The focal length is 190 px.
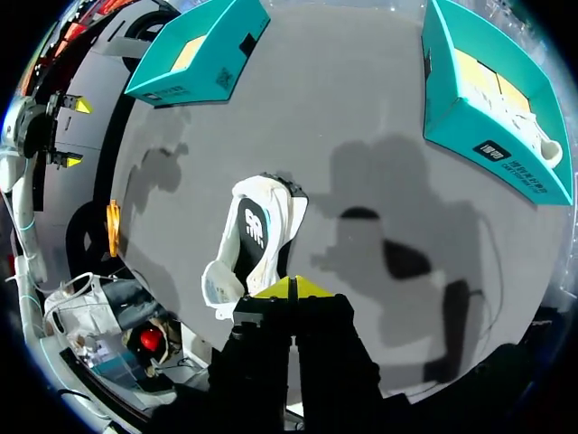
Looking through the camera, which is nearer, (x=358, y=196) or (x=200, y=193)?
(x=358, y=196)

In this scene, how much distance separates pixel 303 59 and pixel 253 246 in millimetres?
376

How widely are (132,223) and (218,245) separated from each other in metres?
0.435

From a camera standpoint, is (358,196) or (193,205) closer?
(358,196)

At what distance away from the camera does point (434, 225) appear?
9.73 inches

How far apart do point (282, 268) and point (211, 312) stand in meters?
0.234

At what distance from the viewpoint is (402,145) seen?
262 mm

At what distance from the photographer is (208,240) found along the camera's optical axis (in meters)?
0.377

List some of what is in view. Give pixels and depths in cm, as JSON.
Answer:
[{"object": "sneaker", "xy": [254, 240], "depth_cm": 27.5}]

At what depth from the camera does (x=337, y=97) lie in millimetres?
293

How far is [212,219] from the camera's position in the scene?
37.3 cm

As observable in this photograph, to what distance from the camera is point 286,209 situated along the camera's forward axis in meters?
0.255

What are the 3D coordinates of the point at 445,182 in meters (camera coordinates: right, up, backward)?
(0.250, 0.043, -0.240)

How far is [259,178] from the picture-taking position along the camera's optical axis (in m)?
0.241

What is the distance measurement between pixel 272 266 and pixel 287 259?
3.30 inches

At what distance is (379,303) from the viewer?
0.274 meters

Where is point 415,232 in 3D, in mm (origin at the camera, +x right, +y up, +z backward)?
(195, -39, -258)

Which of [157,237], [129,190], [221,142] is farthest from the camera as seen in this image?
[129,190]
